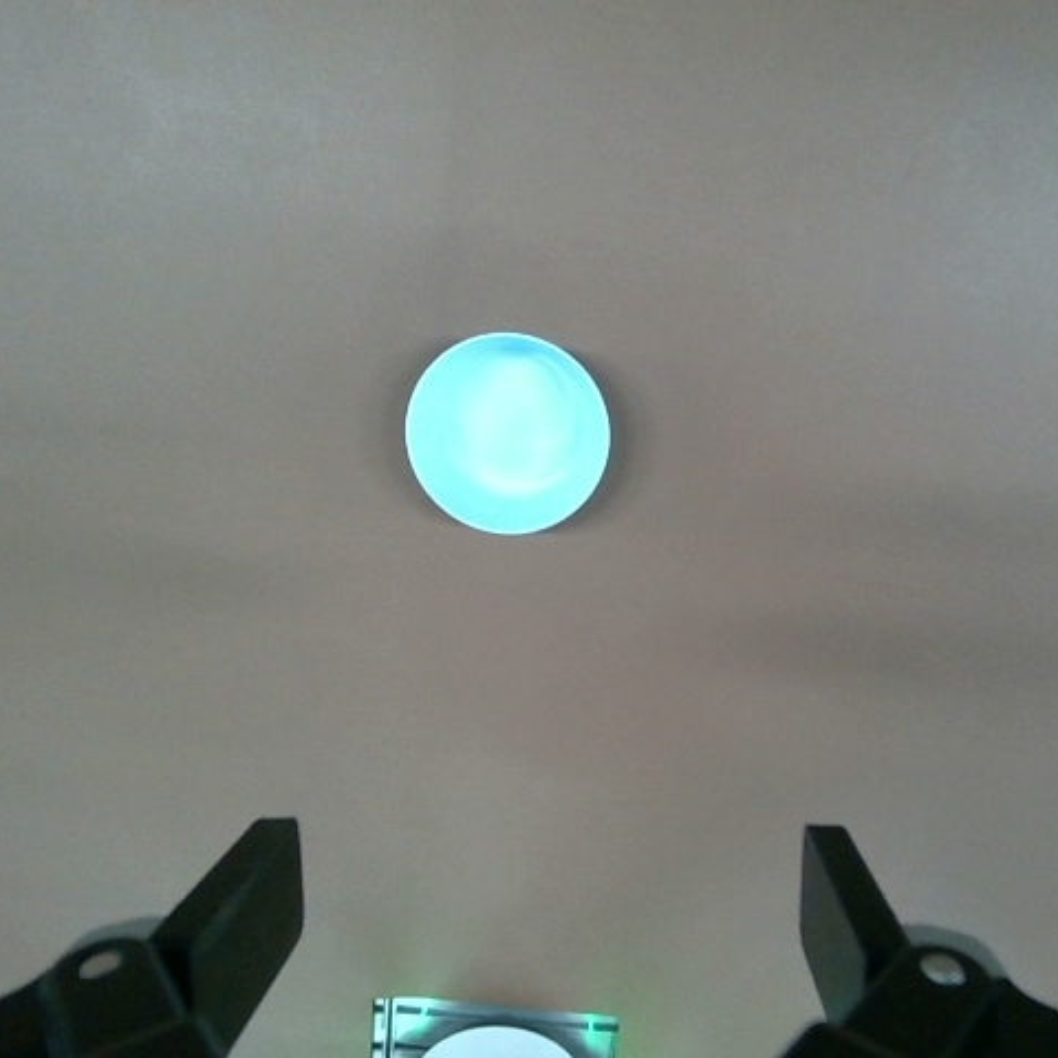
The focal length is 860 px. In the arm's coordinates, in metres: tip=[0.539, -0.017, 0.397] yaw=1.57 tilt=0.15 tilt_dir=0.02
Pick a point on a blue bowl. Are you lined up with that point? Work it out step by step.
Blue bowl: pixel (505, 419)
Where the gripper would land: (589, 469)
Error right in the picture ≈ -0.053 m
Error up in the picture ≈ 0.028 m
Picture right, in the arm's axes = (cos(yaw), sin(yaw)) = (cos(1.57), sin(1.57)) = (0.001, 1.000)
Picture up, in the arm's axes = (-sin(yaw), cos(yaw)) = (-1.000, 0.001)
Move = error right × picture right + error up × picture up = -0.053 × (0.001, 1.000) + 0.028 × (-1.000, 0.001) = (-0.028, -0.053) m
Target = tip + move = (0.539, -0.017) + (-0.028, -0.053) = (0.511, -0.070) m
Distance to move = √((-0.028)² + (-0.053)²) = 0.060 m
Lined up (within 0.02 m)? 0.060 ≥ 0.02, so no
